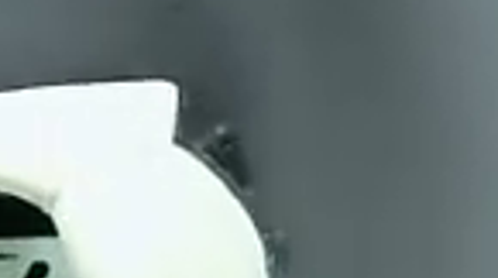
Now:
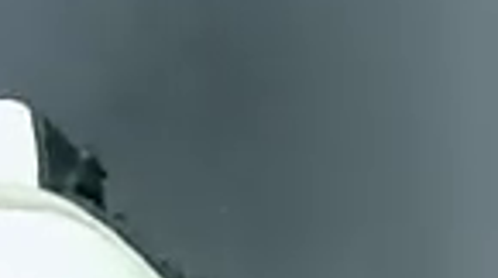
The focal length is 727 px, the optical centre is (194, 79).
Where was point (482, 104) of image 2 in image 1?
out of view
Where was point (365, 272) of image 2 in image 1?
out of view
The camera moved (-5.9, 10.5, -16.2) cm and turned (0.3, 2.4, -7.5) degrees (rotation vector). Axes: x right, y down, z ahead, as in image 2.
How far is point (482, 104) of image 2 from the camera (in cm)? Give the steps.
Same point in image 1: out of view, so can't triangulate
Estimated depth ~ 37.9 cm
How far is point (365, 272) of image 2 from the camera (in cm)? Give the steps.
Same point in image 1: out of view, so can't triangulate
Estimated depth ~ 37.0 cm
